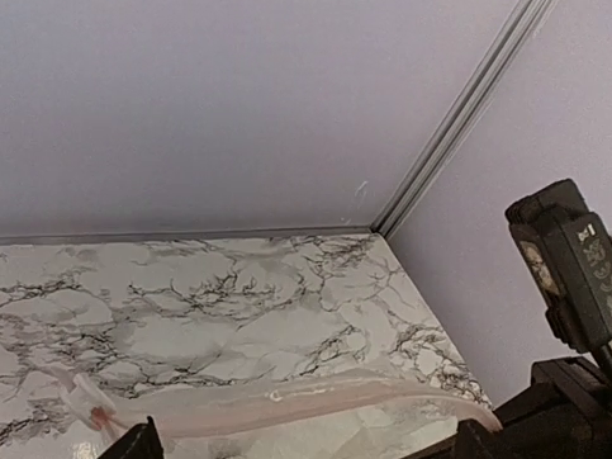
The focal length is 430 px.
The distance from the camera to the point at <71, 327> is 41 centimeters.
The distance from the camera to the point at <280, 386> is 48 centimeters.
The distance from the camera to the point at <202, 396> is 43 centimeters.
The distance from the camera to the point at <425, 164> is 73 centimeters.
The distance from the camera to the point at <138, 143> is 47 centimeters.
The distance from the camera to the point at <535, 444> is 12 centimeters.
